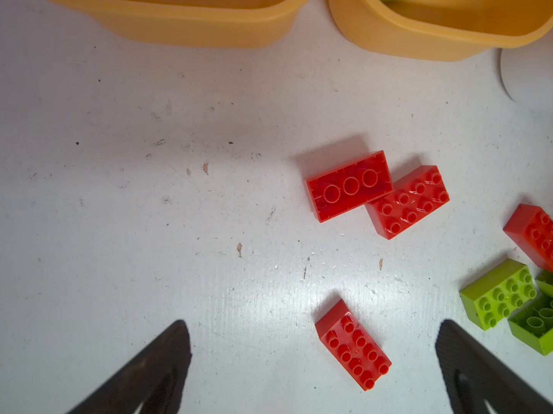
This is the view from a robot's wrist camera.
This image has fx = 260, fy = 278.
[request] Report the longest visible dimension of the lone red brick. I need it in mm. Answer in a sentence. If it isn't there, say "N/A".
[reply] The length of the lone red brick is about 68 millimeters.
